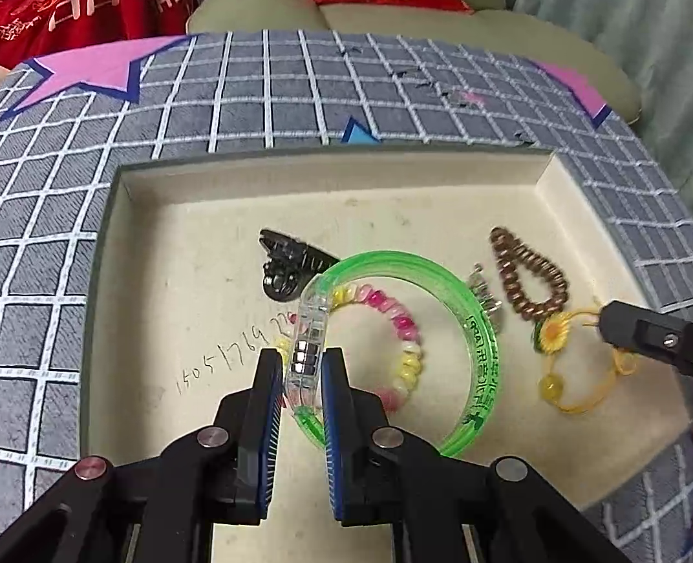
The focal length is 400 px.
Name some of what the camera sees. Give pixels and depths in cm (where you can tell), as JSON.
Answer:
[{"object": "brown bead bracelet", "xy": [528, 282]}, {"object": "green bangle", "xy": [483, 366]}, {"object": "cream tray", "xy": [169, 217], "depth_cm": 20.7}, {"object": "black hair clip", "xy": [289, 262], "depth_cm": 18.7}, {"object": "sunflower charm", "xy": [554, 333], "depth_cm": 19.0}]

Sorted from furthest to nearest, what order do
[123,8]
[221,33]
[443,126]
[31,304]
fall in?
[123,8]
[221,33]
[443,126]
[31,304]

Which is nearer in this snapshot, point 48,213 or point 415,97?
point 48,213

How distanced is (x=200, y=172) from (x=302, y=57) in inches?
8.35

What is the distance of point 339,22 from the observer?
0.691 metres

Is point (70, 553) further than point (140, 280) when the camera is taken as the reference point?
No

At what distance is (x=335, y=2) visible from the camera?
75.6 cm

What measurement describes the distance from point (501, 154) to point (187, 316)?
21.7cm

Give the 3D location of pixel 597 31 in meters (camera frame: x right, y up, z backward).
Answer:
(0.729, 0.670, -0.789)

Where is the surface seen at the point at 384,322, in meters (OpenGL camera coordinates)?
(0.018, -0.020, -0.192)

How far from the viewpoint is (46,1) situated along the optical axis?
0.601 m

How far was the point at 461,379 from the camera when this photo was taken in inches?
7.16

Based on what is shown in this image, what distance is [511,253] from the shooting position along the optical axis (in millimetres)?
207

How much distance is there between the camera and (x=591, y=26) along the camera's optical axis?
0.793 metres

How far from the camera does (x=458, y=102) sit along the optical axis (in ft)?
1.084

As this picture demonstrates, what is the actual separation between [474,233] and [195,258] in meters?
0.163

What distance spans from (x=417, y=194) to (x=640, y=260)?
200mm

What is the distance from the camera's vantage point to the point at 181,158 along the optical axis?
7.66 inches
